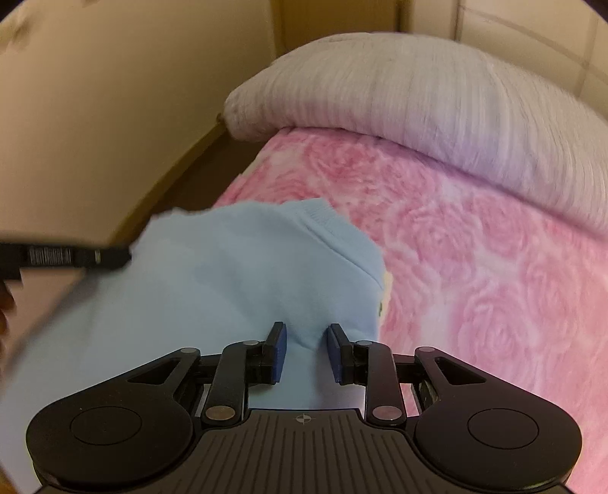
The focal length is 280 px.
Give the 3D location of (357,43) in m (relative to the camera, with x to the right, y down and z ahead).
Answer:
(0.113, -0.454, 0.450)

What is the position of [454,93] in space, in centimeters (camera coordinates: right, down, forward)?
(23.8, -26.6, 33.8)

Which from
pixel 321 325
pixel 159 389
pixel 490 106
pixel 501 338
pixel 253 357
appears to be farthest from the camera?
pixel 490 106

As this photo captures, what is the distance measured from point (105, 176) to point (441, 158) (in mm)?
1155

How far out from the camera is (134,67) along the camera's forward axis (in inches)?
31.41

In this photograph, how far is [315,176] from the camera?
0.380 meters

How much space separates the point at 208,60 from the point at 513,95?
1427mm

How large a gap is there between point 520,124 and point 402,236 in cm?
29.4

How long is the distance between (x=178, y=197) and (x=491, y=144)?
4.219 ft

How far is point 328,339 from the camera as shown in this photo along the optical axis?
13.2 centimetres

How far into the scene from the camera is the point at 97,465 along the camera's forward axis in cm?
3.2

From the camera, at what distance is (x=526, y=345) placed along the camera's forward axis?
24.4 cm

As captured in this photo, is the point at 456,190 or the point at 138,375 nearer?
the point at 138,375

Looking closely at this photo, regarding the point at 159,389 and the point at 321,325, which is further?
the point at 321,325

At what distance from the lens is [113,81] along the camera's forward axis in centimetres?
74.5

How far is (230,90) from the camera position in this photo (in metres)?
1.435

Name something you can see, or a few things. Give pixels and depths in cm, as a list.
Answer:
- striped grey-white duvet (437,87): 34.5 cm

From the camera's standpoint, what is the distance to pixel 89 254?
13.4 cm
